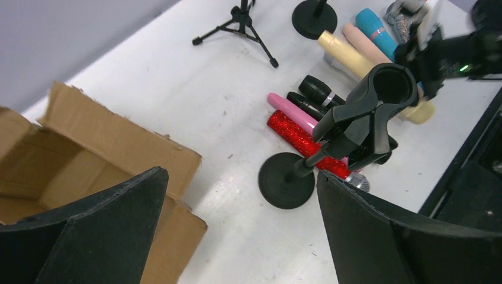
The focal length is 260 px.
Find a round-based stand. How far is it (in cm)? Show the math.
Position in the image: (286, 194)
Opposite edges: (269, 158), (302, 204)
Size in pixels = √((302 - 269)² + (204 - 158)²) = 57 px
True size ≈ 10.7 cm
Distance from the camera = focal length × true size / size in pixels = 260 × 10.7 / 57 = 48.8 cm
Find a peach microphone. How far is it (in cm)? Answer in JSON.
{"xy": [419, 113], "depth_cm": 47.9}
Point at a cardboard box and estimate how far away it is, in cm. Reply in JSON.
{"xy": [67, 158], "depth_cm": 46.4}
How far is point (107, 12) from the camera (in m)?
0.503
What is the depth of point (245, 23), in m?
0.536
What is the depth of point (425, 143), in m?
0.547
